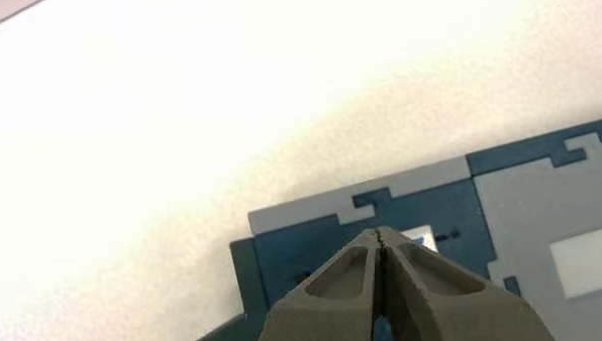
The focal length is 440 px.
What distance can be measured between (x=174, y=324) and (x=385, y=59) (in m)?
0.214

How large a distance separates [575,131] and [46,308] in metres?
0.311

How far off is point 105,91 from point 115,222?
8.7 cm

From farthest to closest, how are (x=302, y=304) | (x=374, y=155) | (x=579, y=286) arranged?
(x=374, y=155)
(x=579, y=286)
(x=302, y=304)

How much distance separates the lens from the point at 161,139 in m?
0.292

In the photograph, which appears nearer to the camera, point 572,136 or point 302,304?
point 302,304

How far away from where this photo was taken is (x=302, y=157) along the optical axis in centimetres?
28.3

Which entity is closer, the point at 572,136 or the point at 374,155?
the point at 572,136

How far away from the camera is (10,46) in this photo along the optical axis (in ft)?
1.024

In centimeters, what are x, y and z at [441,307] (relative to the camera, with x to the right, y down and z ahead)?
(2.7, 2.6, 8.0)

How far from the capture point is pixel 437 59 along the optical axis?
28.5cm

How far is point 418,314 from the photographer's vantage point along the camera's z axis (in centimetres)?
8.7

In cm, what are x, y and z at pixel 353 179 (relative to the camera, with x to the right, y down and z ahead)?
(3.4, 0.6, 27.7)

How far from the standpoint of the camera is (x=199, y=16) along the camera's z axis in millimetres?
304

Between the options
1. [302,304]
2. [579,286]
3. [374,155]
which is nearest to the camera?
[302,304]

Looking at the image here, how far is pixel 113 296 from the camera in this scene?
280 millimetres

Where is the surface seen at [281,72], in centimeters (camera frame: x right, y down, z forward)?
(-1.2, -6.5, 29.3)

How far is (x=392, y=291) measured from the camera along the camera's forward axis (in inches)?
4.61

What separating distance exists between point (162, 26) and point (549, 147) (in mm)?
252

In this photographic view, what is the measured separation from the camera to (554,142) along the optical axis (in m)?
0.185

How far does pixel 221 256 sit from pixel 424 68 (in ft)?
0.587

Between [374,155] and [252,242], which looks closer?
[252,242]

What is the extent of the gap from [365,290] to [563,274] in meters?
0.133
